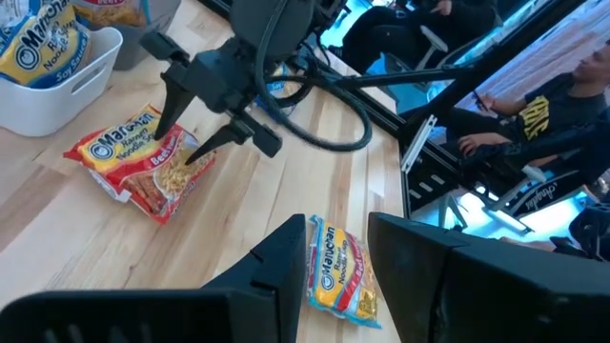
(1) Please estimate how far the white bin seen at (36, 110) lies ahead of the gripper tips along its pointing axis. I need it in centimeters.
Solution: Approx. 19.1 centimeters.
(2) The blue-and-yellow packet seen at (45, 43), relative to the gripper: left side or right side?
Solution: Left, that's it.
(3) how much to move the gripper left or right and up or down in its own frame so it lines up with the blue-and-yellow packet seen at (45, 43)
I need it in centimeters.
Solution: Go 24.7 centimeters left and 7.3 centimeters up.
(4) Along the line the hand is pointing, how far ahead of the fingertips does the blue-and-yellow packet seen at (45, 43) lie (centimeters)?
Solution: Approximately 20.1 centimeters.
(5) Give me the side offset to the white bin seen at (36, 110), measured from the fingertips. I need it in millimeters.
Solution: Close to 264 millimeters left.
